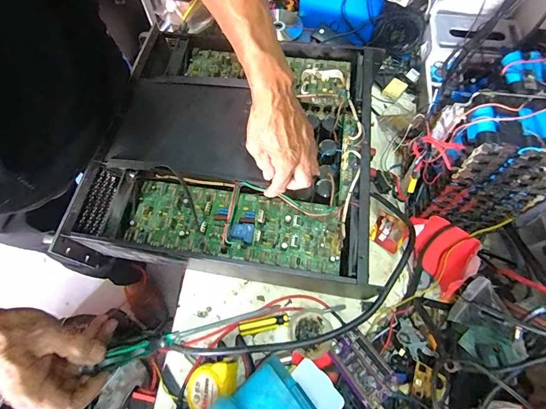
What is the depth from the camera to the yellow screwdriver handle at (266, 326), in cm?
51.6
